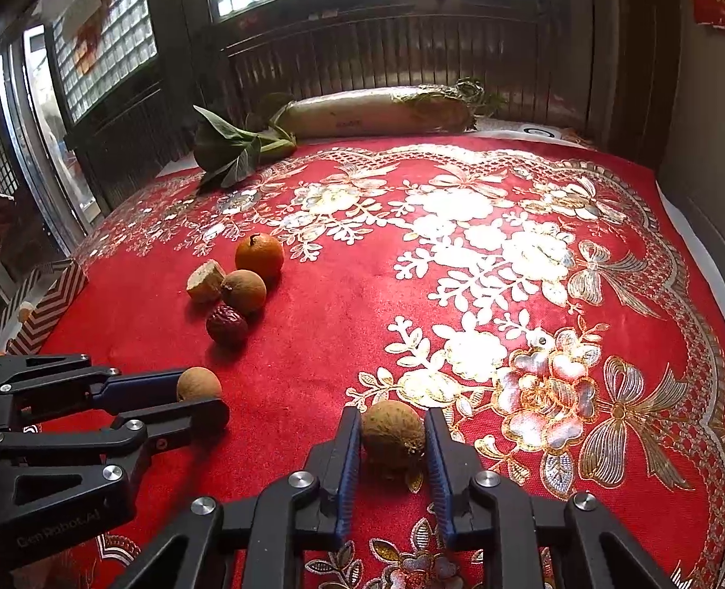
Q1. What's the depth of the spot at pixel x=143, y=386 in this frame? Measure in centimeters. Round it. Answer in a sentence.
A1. The spot at pixel x=143, y=386 has a depth from the camera of 13 centimeters.

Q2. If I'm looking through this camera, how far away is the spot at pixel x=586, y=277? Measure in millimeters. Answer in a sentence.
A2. From the viewpoint of this photo, the spot at pixel x=586, y=277 is 166 millimeters away.

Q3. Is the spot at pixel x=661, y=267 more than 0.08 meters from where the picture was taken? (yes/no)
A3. Yes.

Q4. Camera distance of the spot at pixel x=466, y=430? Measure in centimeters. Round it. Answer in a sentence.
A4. In this image, the depth of the spot at pixel x=466, y=430 is roughly 12 centimeters.

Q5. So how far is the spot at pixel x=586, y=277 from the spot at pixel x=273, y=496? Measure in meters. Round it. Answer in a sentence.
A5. The spot at pixel x=273, y=496 lies at a distance from the spot at pixel x=586, y=277 of about 0.20 meters.

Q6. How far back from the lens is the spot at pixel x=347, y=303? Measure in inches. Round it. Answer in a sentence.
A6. The distance between the lens and the spot at pixel x=347, y=303 is 7 inches.

